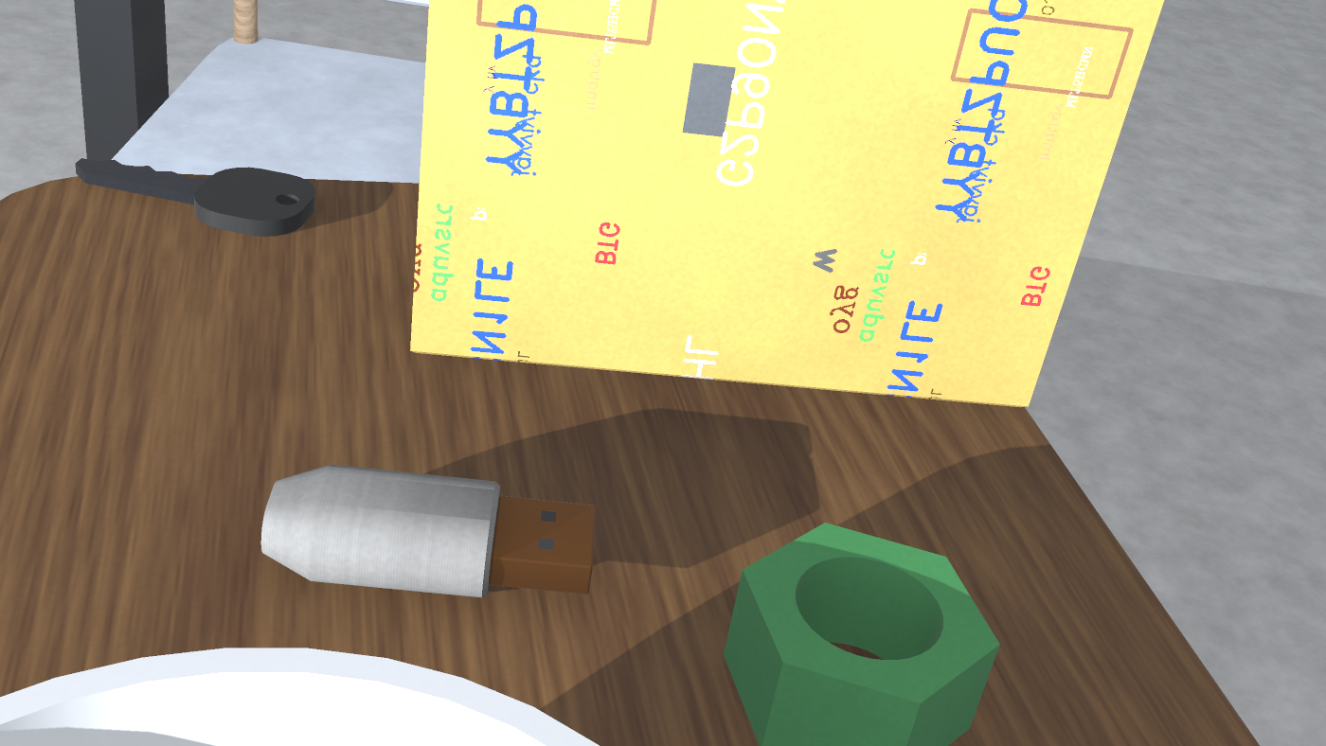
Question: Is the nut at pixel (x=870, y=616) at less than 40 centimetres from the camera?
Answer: Yes

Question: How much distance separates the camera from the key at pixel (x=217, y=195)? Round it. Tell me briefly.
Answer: The key at pixel (x=217, y=195) sits about 24 centimetres away.

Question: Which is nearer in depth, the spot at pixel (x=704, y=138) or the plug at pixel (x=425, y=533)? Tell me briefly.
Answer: the plug at pixel (x=425, y=533)

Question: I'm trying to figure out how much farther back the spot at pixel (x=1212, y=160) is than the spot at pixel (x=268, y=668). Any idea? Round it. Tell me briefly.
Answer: By about 300 centimetres.

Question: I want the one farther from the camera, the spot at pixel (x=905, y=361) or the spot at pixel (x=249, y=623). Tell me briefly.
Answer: The spot at pixel (x=905, y=361) is the farther one.

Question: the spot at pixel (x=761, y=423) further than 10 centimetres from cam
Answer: Yes

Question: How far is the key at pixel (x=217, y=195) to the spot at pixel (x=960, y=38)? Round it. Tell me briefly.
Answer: My estimate is 13 centimetres.

